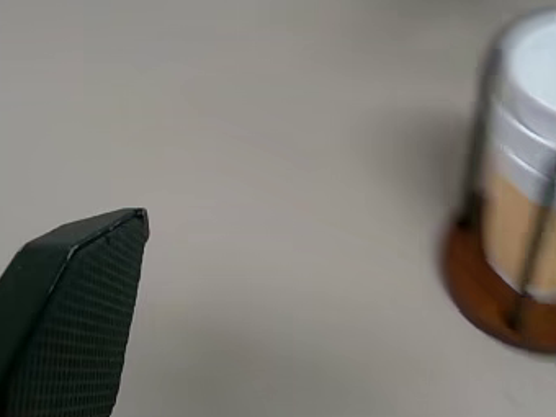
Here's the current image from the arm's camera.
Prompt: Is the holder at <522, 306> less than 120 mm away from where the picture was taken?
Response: nope

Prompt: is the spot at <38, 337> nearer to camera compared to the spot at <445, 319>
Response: yep

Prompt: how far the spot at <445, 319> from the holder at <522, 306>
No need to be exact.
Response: The estimated distance from the holder at <522, 306> to the spot at <445, 319> is 38 mm.

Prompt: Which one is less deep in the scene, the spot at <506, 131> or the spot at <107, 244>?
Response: Of the spot at <506, 131> and the spot at <107, 244>, nearest the camera position is the spot at <107, 244>.

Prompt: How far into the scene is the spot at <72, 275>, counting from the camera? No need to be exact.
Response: From the lens, the spot at <72, 275> is about 74 mm away.

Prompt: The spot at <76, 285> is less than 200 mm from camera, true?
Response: yep

